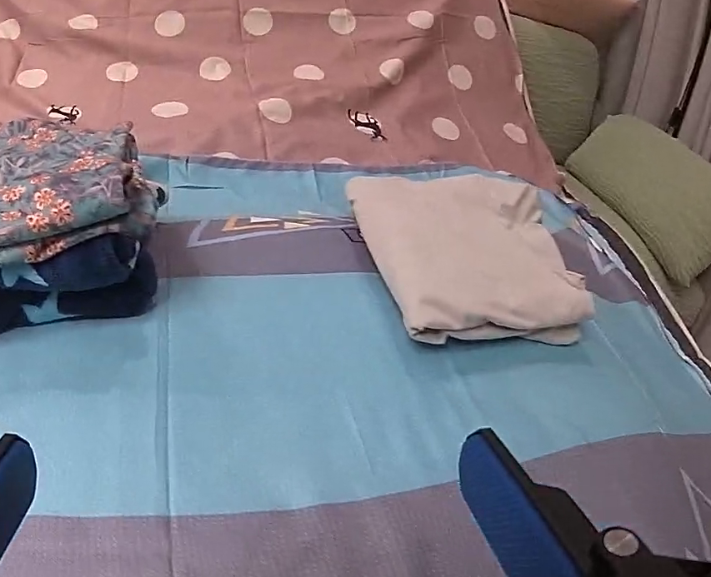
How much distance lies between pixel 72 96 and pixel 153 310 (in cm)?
72.2

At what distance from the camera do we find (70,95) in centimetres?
87.8

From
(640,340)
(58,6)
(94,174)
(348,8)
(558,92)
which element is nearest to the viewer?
(94,174)

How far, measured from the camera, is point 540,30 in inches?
52.97

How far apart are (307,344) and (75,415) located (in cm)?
20.1

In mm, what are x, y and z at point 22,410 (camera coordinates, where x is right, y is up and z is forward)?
(-243, -93, 314)

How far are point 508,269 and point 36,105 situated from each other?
0.919 m

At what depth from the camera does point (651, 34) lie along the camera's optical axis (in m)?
1.322

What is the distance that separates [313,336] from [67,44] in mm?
1002

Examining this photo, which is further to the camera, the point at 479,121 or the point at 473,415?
the point at 479,121

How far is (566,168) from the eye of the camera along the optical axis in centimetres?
142.6

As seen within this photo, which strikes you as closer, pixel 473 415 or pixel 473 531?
pixel 473 531

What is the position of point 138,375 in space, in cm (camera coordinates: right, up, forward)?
(-16.5, -6.7, 36.6)

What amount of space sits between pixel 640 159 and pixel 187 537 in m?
1.411

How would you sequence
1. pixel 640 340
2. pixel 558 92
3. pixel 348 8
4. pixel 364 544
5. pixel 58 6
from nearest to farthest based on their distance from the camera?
pixel 364 544
pixel 640 340
pixel 58 6
pixel 348 8
pixel 558 92

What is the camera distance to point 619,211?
1.234 m

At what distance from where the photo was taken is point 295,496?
31.8 cm

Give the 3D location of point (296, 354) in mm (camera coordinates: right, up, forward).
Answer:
(-49, -55, 424)

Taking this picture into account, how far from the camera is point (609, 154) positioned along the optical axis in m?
1.324

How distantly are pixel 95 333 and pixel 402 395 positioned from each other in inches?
10.26

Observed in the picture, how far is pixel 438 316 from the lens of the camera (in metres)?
0.461

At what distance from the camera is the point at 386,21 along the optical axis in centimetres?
120.7
